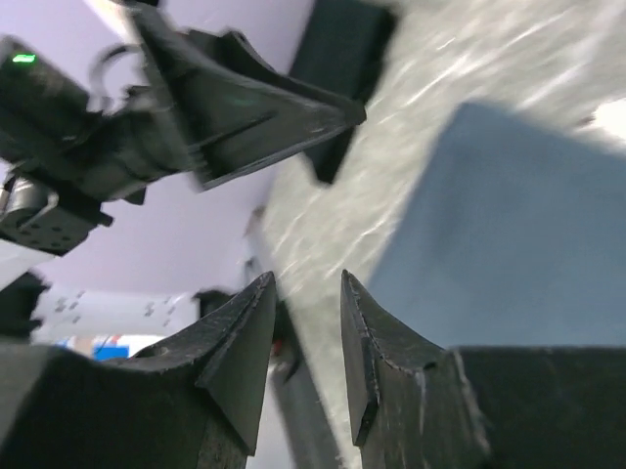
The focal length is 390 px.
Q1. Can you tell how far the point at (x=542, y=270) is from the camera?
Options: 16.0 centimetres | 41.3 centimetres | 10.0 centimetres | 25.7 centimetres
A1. 25.7 centimetres

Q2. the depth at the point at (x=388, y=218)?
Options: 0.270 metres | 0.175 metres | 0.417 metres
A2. 0.417 metres

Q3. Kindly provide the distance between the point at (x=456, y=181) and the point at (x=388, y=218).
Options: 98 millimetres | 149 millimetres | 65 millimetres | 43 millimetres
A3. 98 millimetres

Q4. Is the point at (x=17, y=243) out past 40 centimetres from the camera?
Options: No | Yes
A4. No

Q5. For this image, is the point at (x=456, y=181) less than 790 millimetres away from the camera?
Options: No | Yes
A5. Yes

